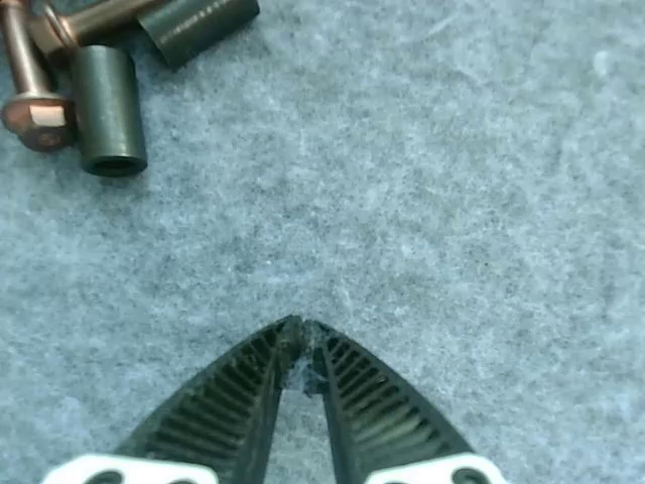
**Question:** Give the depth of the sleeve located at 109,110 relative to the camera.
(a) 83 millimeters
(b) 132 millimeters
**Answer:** b

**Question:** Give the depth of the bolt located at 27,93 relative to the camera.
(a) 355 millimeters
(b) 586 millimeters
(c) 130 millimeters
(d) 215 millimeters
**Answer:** c

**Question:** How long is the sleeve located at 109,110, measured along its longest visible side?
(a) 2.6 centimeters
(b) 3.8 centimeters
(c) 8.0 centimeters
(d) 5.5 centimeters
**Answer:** b

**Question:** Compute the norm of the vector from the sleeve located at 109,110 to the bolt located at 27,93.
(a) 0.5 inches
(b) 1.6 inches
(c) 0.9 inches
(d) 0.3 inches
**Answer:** c

